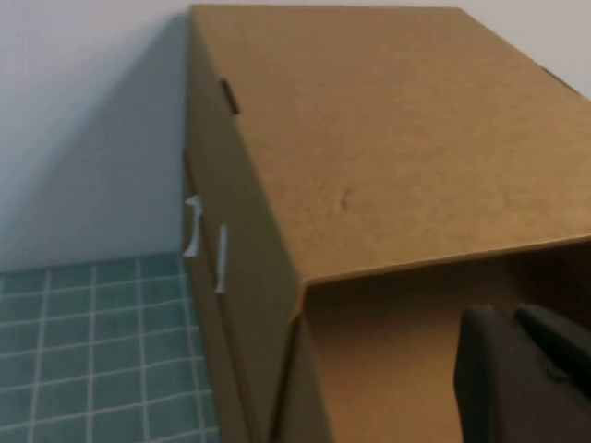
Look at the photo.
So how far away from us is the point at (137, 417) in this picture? 515 millimetres
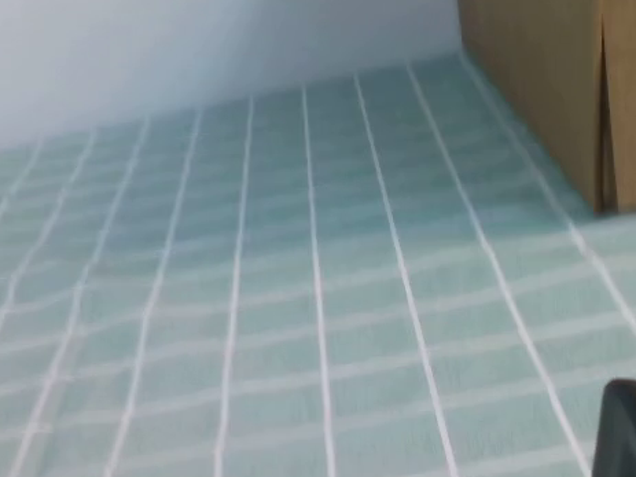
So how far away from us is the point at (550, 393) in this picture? 344 millimetres
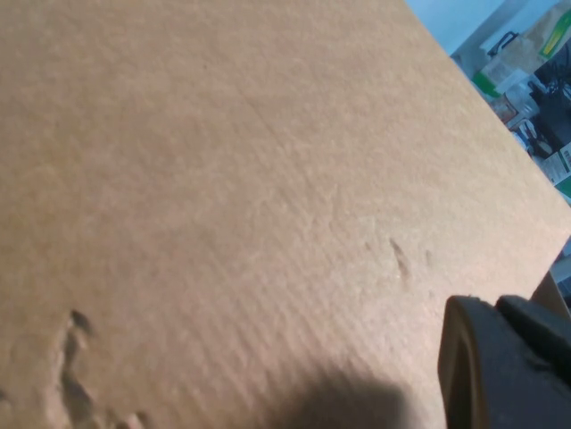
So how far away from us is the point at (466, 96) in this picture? 212 millimetres
